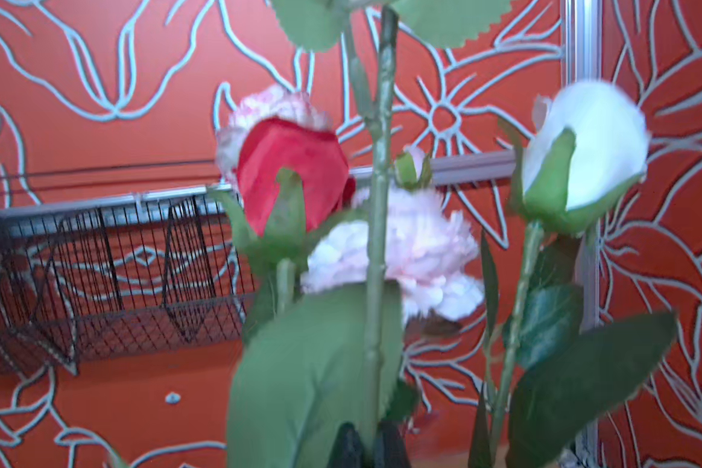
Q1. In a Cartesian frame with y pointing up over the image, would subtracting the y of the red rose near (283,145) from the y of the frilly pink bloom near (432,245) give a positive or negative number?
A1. negative

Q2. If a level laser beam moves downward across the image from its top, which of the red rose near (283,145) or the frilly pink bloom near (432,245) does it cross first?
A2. the red rose

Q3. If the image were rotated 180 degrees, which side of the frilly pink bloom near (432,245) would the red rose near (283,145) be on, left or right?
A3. right

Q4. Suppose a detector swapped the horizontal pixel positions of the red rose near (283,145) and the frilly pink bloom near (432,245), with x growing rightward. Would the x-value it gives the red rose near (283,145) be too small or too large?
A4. too large

